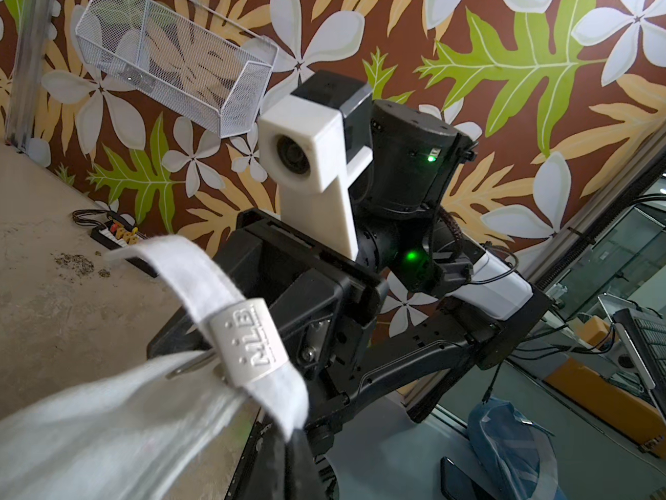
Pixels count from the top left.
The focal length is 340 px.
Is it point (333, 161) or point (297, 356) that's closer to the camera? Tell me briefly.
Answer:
Should be point (333, 161).
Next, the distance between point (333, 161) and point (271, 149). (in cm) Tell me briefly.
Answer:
Straight line: 2.9 cm.
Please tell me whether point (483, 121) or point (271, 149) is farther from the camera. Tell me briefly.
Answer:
Point (483, 121).
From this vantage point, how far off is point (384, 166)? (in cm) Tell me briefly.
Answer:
Roughly 23.4 cm from the viewpoint.
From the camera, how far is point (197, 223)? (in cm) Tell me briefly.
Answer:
About 71.9 cm.
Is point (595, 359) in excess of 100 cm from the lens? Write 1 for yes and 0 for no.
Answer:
0
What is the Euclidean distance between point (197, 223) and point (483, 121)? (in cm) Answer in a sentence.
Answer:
I'd say 56.5 cm.
